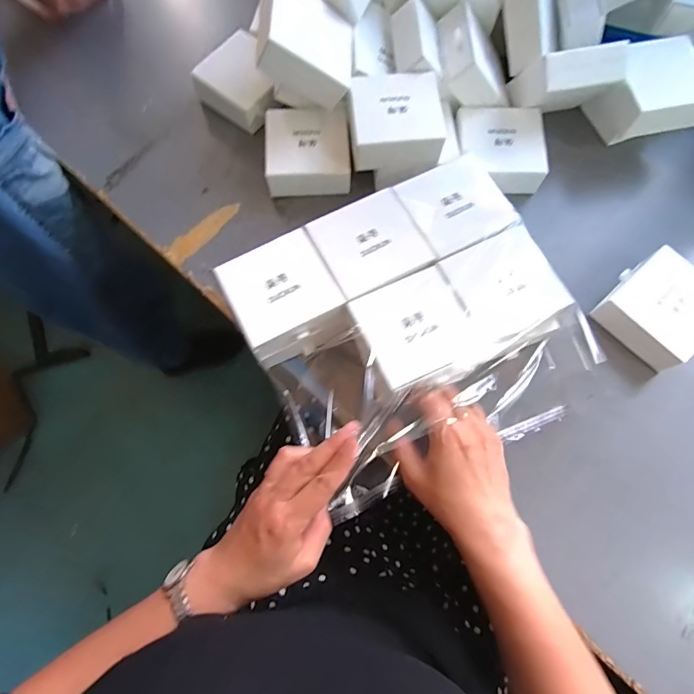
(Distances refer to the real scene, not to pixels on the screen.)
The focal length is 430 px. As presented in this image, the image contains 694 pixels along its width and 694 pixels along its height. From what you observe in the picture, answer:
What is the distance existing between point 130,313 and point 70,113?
35.5 cm

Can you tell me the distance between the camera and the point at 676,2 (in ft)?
1.622

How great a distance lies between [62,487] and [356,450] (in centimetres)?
117.5

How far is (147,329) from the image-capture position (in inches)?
35.32

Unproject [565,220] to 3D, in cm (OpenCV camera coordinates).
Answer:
(26.6, -15.3, 53.5)

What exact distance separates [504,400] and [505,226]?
0.171 meters

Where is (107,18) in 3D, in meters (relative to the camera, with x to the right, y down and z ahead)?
(-0.334, -0.455, 0.612)

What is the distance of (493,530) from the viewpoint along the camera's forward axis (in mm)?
313

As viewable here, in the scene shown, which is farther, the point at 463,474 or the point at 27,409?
the point at 27,409

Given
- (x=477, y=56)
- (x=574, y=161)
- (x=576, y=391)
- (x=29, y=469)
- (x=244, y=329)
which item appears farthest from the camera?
(x=29, y=469)

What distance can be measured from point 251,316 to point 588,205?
0.434 m

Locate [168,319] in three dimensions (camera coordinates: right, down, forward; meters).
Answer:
(-0.401, -0.061, 0.952)

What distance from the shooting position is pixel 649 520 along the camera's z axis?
0.405 metres

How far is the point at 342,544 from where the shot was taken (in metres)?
0.463

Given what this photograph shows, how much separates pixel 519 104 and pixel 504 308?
28.9 centimetres

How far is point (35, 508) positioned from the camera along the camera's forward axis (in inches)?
42.94

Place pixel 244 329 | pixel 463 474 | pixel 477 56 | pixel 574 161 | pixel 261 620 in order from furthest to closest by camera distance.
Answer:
pixel 574 161
pixel 477 56
pixel 244 329
pixel 463 474
pixel 261 620

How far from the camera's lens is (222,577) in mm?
313

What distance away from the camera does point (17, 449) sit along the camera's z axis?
112.4 centimetres

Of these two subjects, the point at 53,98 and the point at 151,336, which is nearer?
the point at 53,98

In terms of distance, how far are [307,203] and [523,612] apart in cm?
45.4

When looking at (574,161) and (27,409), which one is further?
(27,409)

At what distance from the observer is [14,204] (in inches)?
18.58
